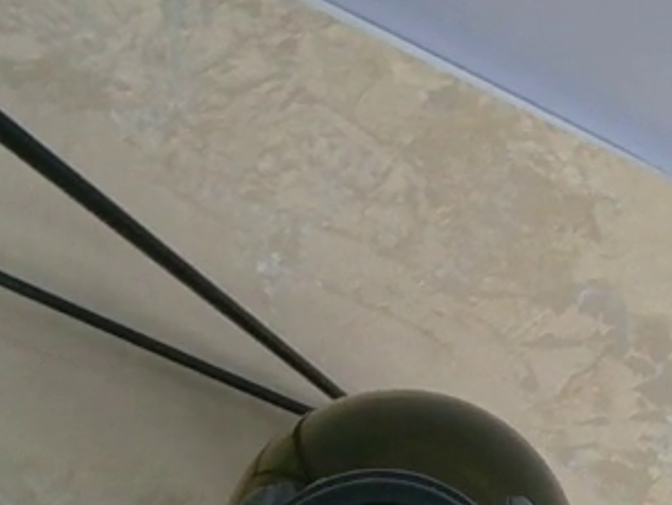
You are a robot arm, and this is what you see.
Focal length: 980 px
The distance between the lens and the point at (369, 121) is 45.1 centimetres.
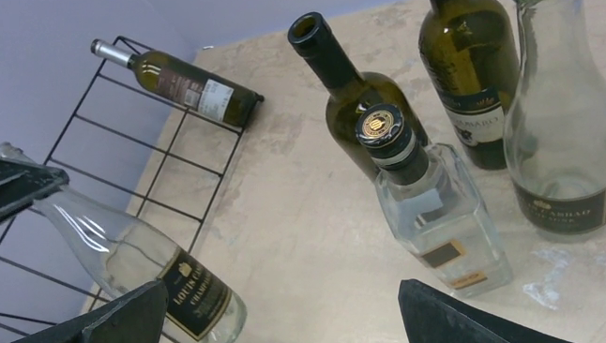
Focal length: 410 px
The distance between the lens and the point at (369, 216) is 53.2 centimetres.
